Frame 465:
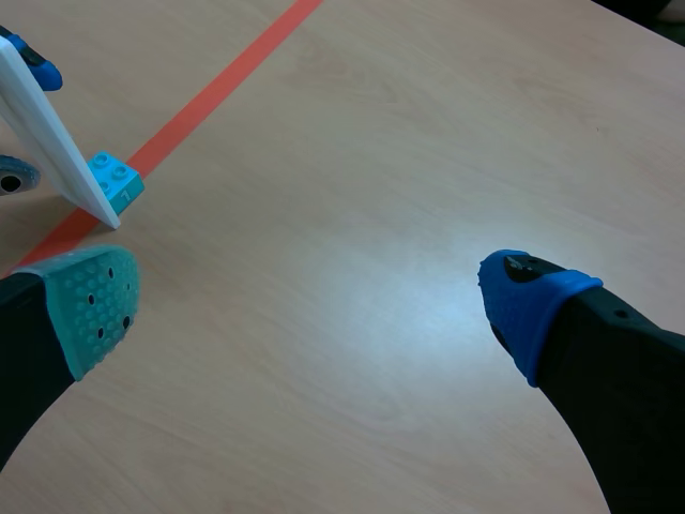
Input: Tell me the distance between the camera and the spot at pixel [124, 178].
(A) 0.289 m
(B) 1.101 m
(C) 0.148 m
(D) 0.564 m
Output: A
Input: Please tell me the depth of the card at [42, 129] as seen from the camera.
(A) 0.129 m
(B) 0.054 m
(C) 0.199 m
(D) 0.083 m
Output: C
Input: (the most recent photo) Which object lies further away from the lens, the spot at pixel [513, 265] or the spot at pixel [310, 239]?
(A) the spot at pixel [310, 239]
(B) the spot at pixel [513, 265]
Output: A
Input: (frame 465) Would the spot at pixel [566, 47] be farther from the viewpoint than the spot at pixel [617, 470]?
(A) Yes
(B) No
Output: A
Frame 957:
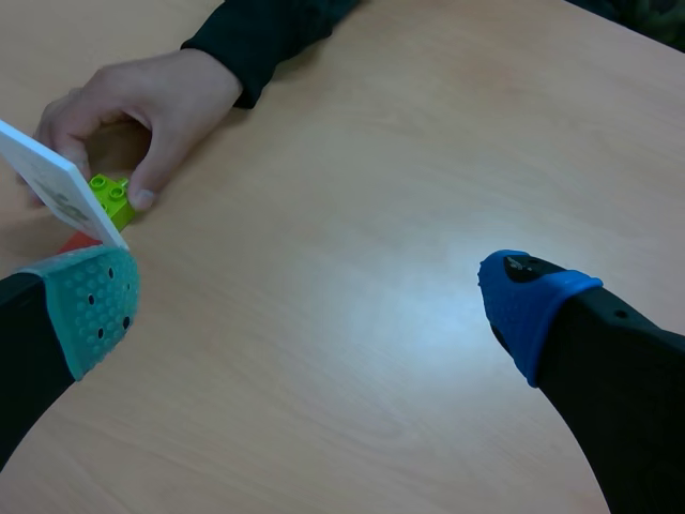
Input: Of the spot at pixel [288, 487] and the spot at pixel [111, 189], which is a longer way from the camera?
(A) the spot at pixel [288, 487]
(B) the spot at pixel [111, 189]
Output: B
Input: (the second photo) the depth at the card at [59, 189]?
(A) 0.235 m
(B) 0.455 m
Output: A
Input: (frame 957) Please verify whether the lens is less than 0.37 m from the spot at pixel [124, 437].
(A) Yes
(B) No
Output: A
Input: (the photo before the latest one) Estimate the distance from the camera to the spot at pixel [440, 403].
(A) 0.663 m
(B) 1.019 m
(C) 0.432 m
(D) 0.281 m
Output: D
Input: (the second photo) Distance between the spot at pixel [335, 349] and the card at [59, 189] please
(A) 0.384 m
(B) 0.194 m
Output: B
